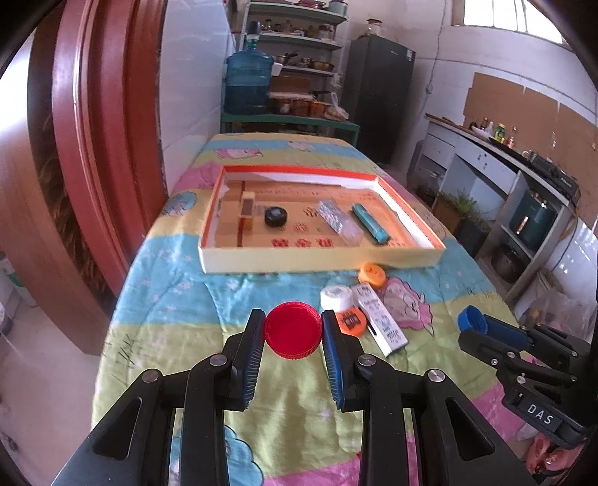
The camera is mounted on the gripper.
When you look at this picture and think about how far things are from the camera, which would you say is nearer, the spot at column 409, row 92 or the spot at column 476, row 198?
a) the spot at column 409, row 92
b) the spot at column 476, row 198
b)
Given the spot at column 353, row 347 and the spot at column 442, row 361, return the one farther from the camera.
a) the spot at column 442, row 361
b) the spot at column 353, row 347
a)
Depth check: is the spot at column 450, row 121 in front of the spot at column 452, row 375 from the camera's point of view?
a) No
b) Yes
a)
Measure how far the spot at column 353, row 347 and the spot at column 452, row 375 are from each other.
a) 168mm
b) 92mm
a)
